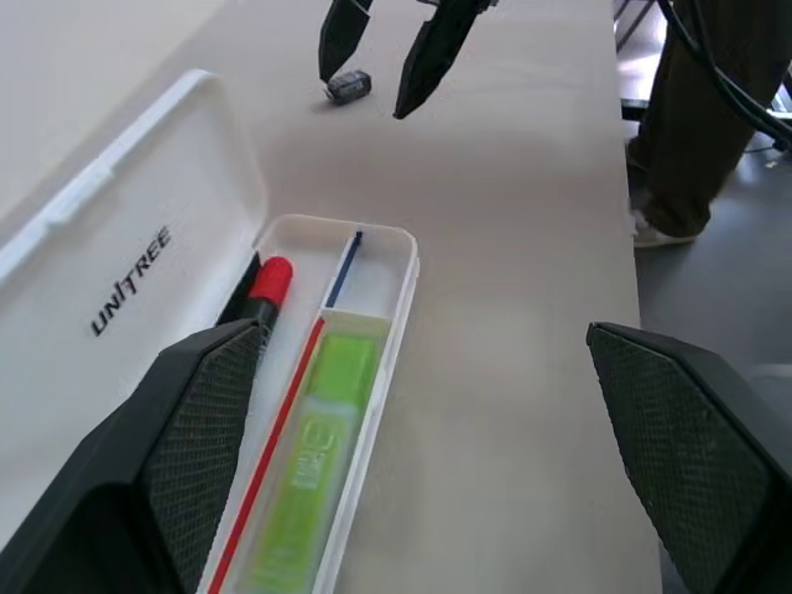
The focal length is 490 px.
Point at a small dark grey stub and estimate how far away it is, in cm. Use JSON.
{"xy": [350, 87], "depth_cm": 38.0}
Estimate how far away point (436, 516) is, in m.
0.20
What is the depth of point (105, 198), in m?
0.17
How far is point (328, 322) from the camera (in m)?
0.25
